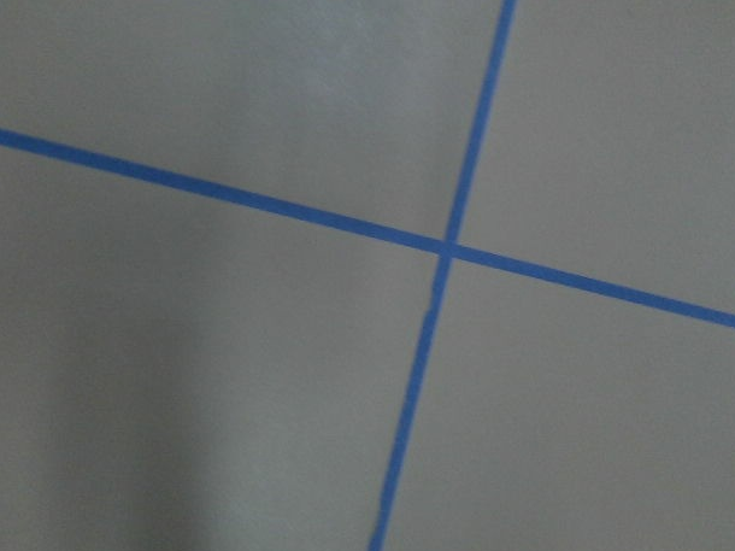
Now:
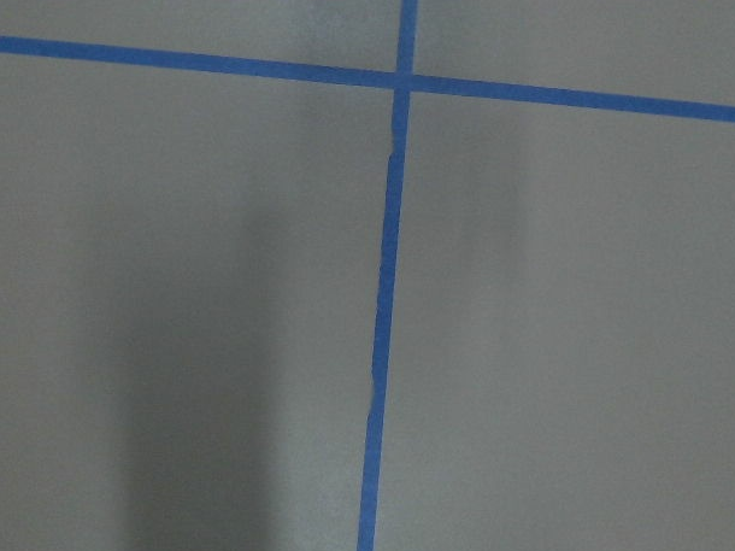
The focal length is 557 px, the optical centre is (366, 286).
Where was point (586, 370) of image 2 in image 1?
[571, 518]
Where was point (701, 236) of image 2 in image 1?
[677, 413]
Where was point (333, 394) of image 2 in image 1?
[355, 521]
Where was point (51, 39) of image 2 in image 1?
[143, 163]
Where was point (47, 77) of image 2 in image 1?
[134, 199]
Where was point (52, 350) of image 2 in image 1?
[99, 456]
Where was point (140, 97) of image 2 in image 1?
[220, 230]
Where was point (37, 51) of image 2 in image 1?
[129, 172]
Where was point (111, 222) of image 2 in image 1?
[175, 342]
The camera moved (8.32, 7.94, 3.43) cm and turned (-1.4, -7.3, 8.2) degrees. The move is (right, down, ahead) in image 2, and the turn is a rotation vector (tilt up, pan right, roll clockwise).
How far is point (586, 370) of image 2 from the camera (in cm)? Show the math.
Same point in image 1: (571, 518)
Lens distortion: small
With the camera's turn undone = (571, 518) rotated by (1.4, 7.3, -8.2) degrees = (686, 478)
Parallax in y = 478 - 370 = 108 px
Pixels from centre = 478 - 286 = 192 px
Depth = (focal length · move down - pixels from centre · move ahead) / parallax = (557 · 7.94 - 192 · 3.43) / 108 = (4422.58 - 658.56) / 108 = 3764.02 / 108 = 34.9 cm
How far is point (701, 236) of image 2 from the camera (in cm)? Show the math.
Same point in image 1: (677, 413)
Lens distortion: small
With the camera's turn undone = (677, 413) rotated by (1.4, 7.3, -8.2) degrees = (792, 355)
Parallax in y = 355 - 236 = 119 px
Pixels from centre = 355 - 286 = 69 px
Depth = (focal length · move down - pixels from centre · move ahead) / parallax = (557 · 7.94 - 69 · 3.43) / 119 = (4422.58 - 236.67) / 119 = 4185.91 / 119 = 35.2 cm
